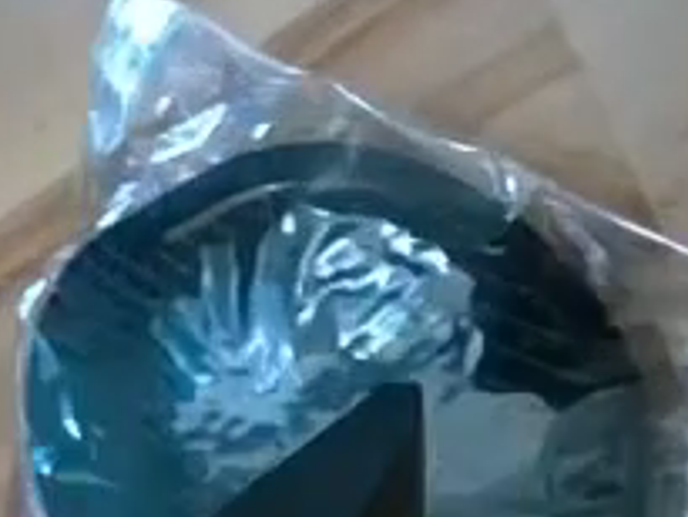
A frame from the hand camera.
What distance separates point <68, 431> from the camera?
(A) 149 mm
(B) 75 mm
A
distance from camera to the black disc @ <515, 495>?
(A) 122 mm
(B) 202 mm
(C) 74 mm
A
What's the camera depth reading for point <273, 391>?
(A) 210 mm
(B) 85 mm
(C) 133 mm
(D) 54 mm
C
Depth estimate for point <333, 58>, please.
(A) 130 mm
(B) 239 mm
A
Estimate depth: point <142, 508>.
(A) 299 mm
(B) 616 mm
(C) 145 mm
(D) 1269 mm
C
How far from the camera would you say point <330, 72> is?
(A) 131 mm
(B) 83 mm
(C) 53 mm
A
